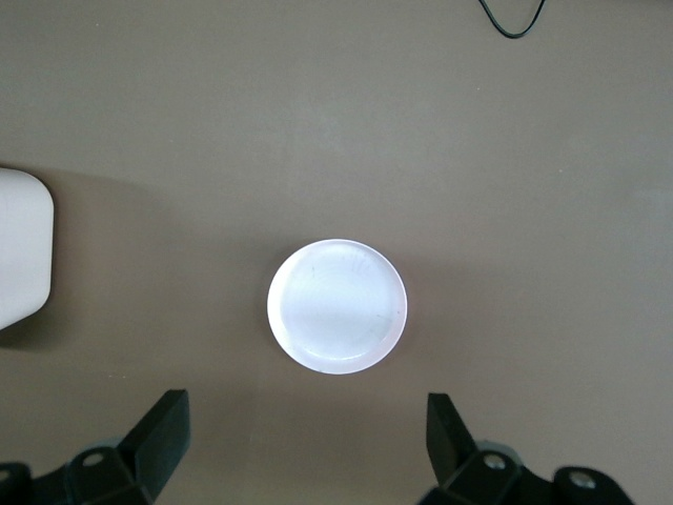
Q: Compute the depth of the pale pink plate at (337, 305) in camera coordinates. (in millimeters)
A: 554
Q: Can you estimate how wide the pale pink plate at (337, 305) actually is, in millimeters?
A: 186
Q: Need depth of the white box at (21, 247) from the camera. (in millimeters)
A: 473
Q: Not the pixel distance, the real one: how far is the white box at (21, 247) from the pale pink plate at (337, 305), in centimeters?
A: 38.6
